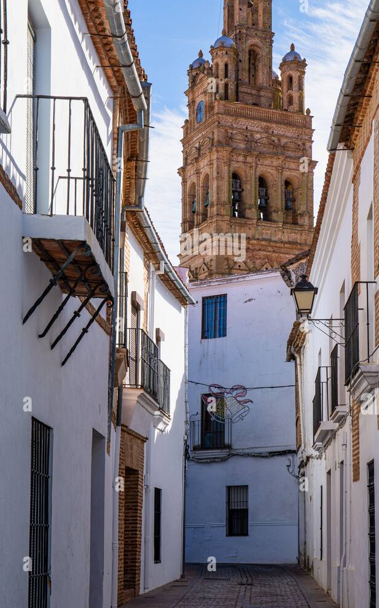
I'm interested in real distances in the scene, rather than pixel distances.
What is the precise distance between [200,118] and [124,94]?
44796mm

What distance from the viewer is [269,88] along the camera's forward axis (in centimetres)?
5664

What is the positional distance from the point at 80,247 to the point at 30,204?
74 cm

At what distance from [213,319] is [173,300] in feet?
39.6

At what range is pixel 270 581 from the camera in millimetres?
21928

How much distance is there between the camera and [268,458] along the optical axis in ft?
105

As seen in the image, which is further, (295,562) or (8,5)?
(295,562)

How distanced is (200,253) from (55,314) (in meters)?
45.4

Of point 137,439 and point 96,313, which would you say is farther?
point 137,439

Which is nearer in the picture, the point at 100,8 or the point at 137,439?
the point at 100,8

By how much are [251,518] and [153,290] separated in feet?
46.8

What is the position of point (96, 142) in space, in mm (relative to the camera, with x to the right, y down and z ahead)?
(-691, -1201, 8127)

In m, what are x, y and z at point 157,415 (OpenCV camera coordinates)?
(-0.54, 1.88, 18.53)

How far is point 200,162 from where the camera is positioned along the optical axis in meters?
55.5

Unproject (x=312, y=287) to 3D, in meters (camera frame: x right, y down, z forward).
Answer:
(1.66, -0.22, 14.69)

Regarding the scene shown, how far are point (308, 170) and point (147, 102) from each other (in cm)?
4297

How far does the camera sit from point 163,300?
20.7 metres

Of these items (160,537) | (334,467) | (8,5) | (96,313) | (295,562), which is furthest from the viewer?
(295,562)

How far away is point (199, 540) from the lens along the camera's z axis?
32.3 meters

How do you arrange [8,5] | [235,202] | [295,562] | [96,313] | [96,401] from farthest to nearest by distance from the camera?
[235,202] > [295,562] > [96,401] > [96,313] > [8,5]

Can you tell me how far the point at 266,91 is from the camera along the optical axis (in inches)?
2224

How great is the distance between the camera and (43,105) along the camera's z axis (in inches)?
321

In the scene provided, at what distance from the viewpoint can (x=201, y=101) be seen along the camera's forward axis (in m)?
56.3
